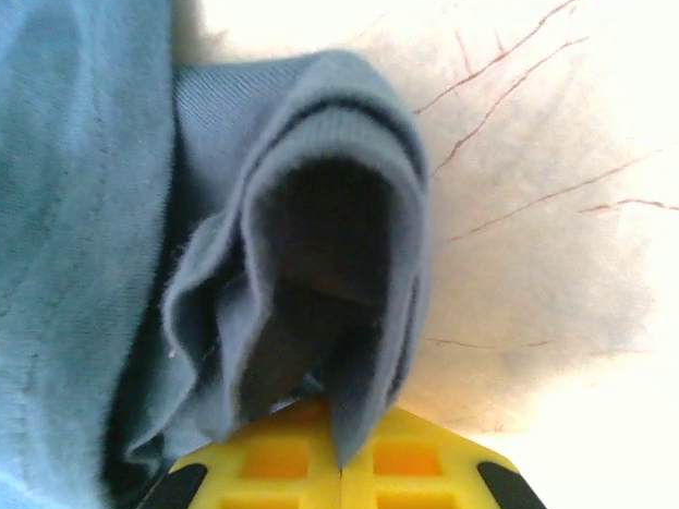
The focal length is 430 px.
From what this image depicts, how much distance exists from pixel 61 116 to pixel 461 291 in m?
0.073

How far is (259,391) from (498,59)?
63 mm

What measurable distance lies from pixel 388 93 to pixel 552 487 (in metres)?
0.085

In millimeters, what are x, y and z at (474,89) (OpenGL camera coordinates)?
(19, 23, -61)

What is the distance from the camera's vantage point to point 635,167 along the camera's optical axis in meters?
0.059

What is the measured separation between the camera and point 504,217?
6.8 cm

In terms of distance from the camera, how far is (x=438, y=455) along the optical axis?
6.7 centimetres

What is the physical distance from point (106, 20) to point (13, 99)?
2.0 centimetres

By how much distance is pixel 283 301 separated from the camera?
70 mm

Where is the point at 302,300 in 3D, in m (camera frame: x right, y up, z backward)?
(-0.006, -0.008, -0.071)

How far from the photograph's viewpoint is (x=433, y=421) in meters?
0.091

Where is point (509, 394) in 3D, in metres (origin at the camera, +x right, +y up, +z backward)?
(0.032, -0.027, -0.082)

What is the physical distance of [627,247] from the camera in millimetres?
64

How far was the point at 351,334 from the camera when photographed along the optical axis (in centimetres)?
7.3

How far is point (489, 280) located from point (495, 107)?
2.8cm

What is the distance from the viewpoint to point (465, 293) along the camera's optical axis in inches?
2.97

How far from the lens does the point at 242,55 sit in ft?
0.226

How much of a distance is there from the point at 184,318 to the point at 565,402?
0.070m
